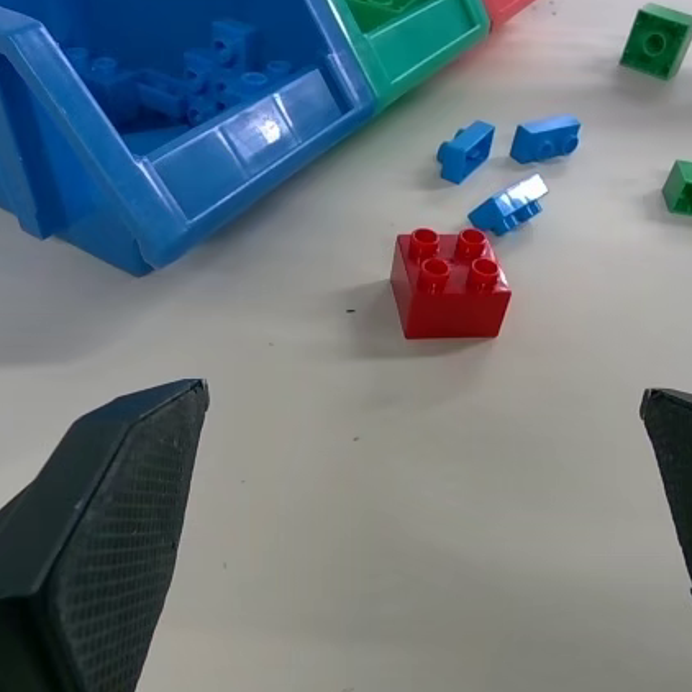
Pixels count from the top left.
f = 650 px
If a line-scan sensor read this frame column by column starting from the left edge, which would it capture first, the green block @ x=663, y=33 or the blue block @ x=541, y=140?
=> the blue block
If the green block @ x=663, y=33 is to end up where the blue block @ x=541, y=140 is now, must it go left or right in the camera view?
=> left
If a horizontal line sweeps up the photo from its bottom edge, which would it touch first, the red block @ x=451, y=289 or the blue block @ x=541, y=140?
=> the red block
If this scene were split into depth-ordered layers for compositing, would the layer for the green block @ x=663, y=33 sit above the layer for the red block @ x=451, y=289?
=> no
